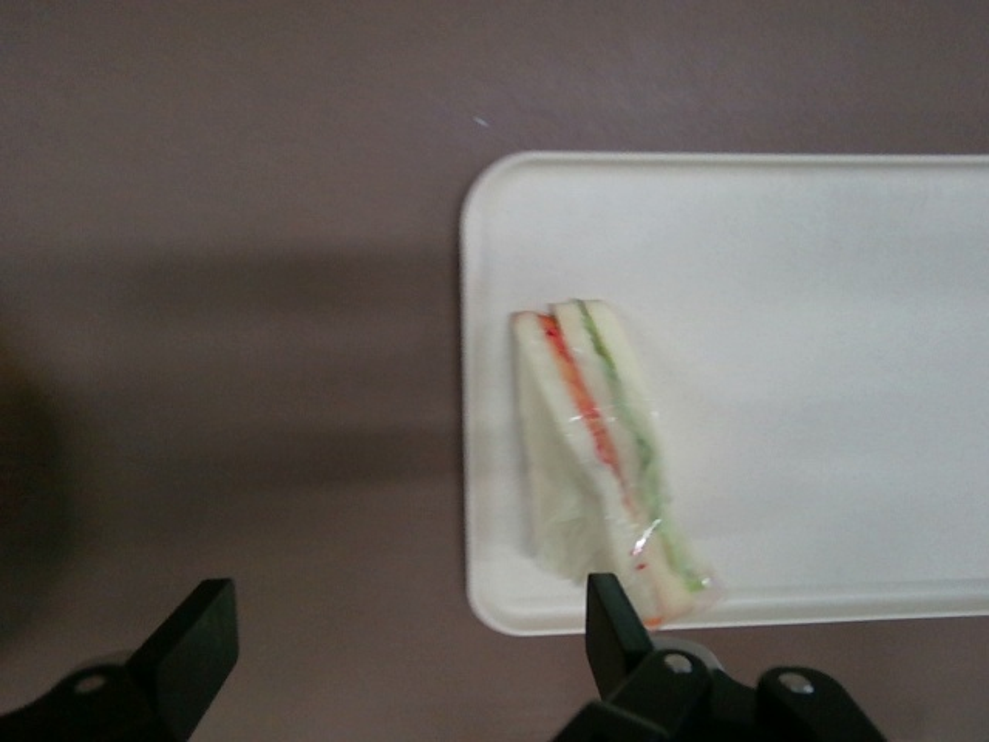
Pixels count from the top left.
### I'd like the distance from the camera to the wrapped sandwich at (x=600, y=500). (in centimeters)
Roughly 26.2 cm from the viewpoint.

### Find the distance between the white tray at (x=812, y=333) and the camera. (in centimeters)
31.8 cm.

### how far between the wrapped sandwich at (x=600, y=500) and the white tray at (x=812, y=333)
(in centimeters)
That's roughly 15.6 cm.

